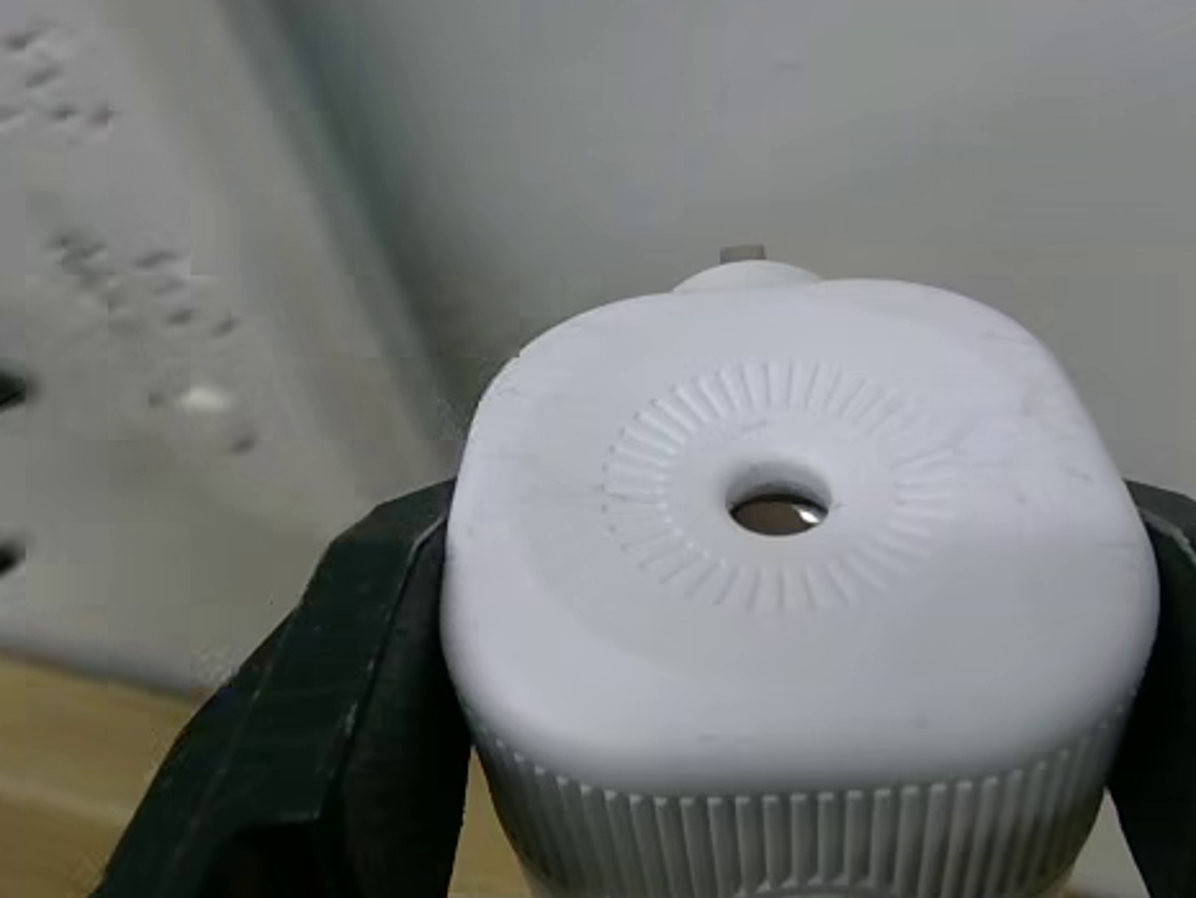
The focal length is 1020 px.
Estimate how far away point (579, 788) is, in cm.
6.7
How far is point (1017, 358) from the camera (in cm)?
9.1
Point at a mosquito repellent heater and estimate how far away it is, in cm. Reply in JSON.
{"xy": [801, 590], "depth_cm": 7.2}
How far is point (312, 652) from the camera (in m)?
0.068
